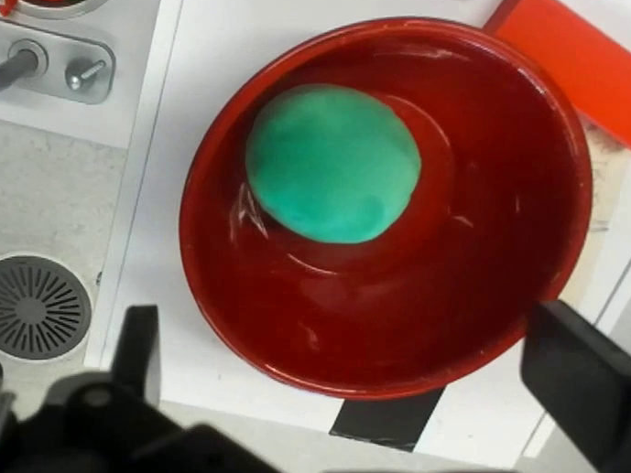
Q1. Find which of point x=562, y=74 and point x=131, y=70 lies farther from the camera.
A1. point x=131, y=70

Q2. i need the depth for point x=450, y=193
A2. 31.7 cm

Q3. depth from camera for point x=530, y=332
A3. 16.7 cm

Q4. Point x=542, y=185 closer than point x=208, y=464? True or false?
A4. false

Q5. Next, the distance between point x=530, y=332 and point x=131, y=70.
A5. 54.7 cm

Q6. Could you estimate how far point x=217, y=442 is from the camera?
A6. 9.3 cm

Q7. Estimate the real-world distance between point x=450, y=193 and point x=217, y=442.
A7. 24.1 cm

